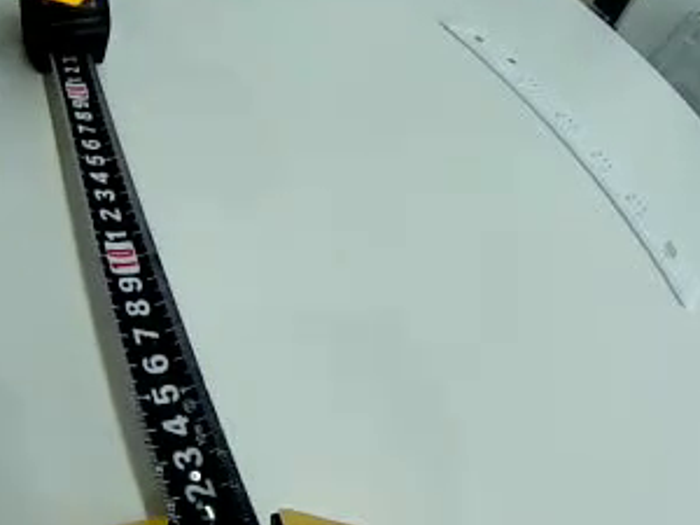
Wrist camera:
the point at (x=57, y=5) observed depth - 0.19 m.
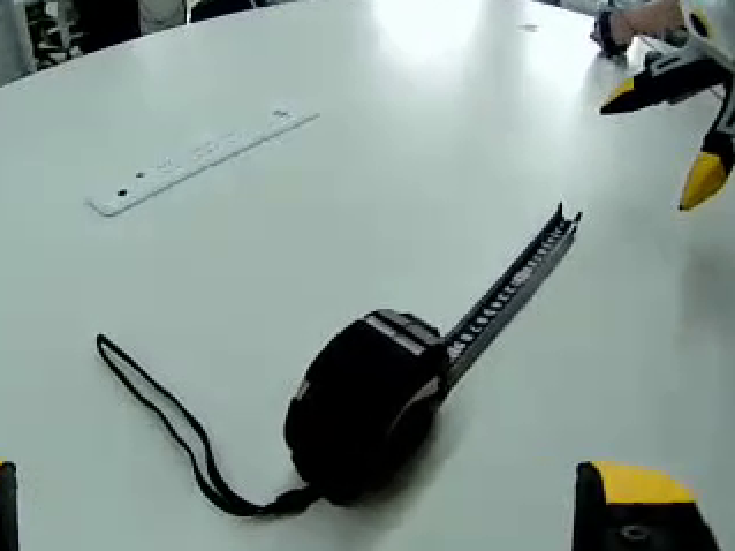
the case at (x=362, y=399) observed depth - 0.20 m.
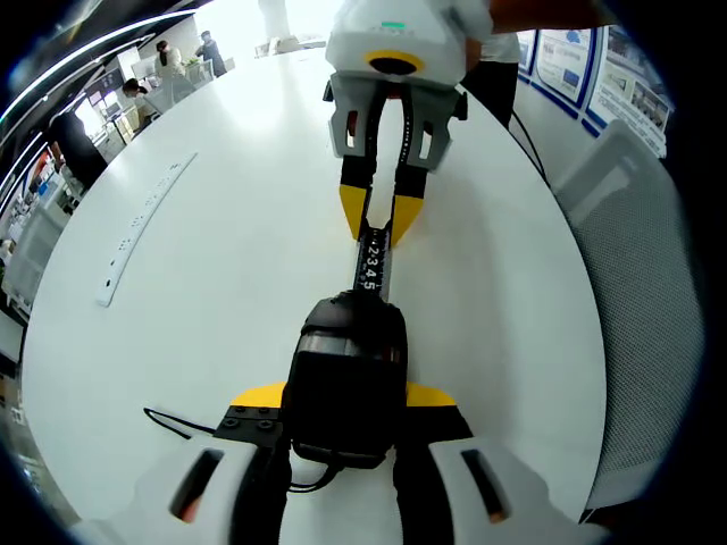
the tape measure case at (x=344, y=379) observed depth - 0.07 m.
